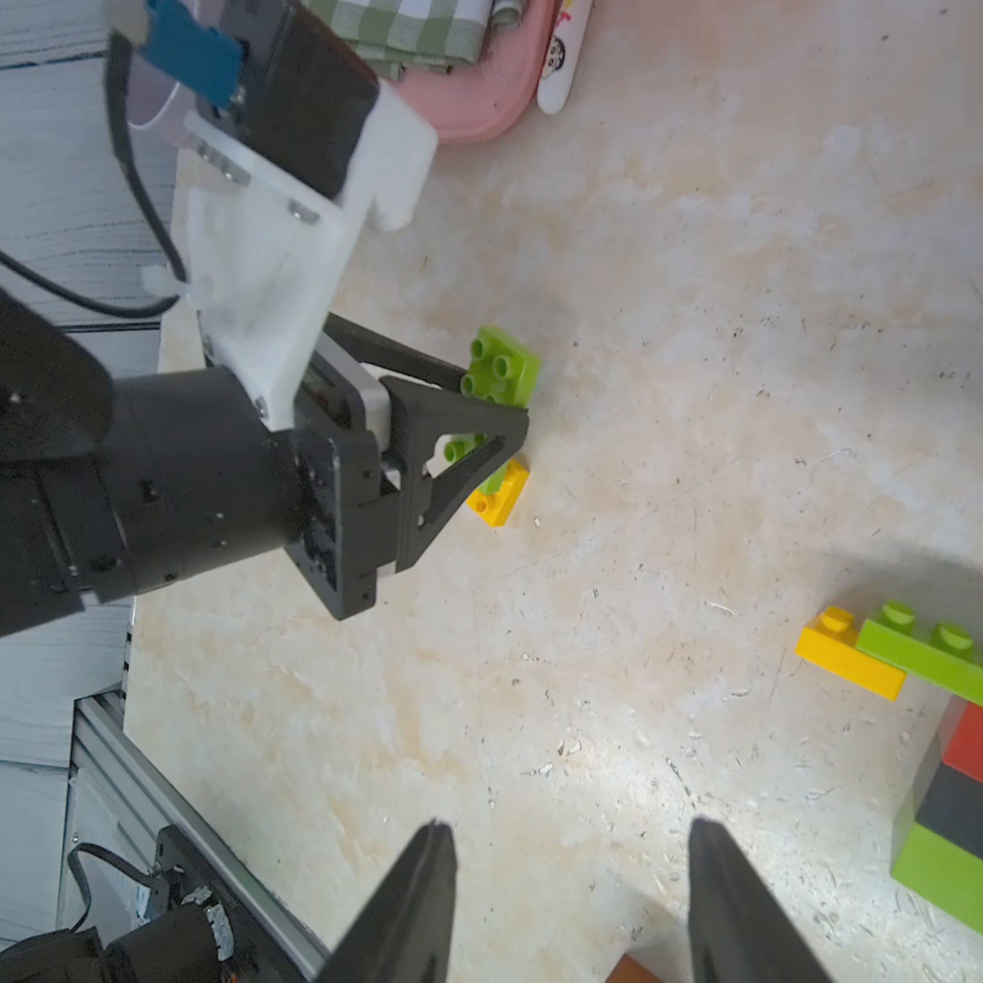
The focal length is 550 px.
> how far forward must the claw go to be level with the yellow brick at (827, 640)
Something like 0.085 m.
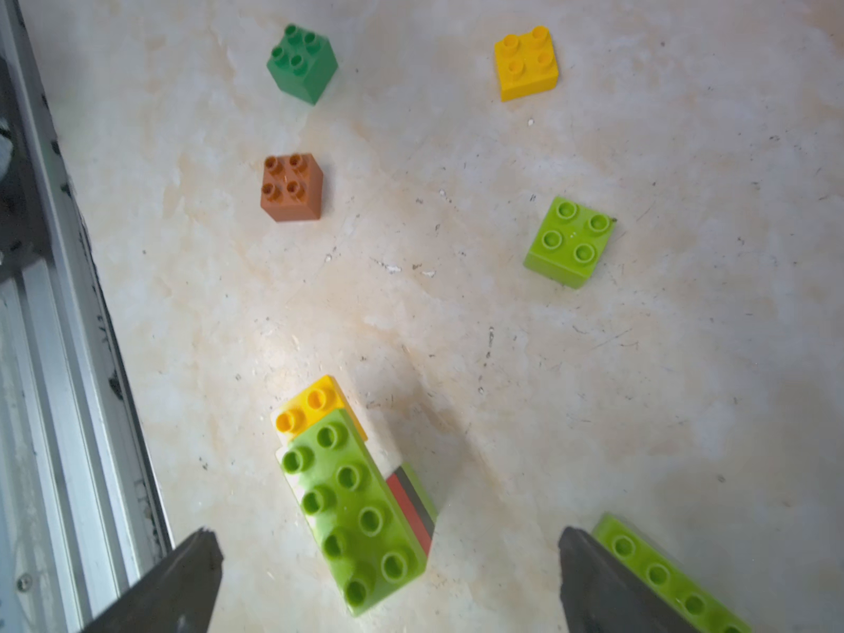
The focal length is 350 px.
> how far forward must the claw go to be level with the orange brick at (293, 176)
Something like 0.173 m.
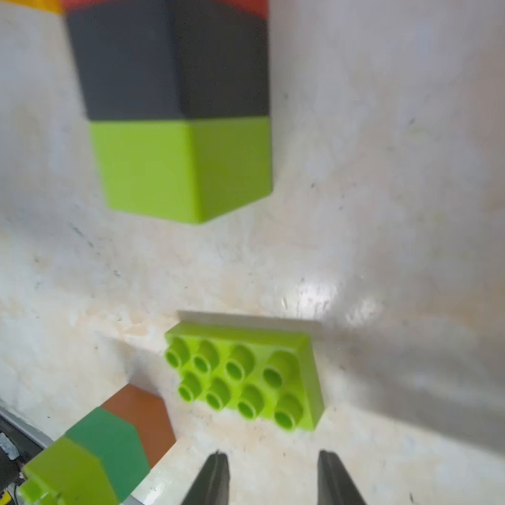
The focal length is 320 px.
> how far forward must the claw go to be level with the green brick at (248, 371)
Something like 0.022 m.
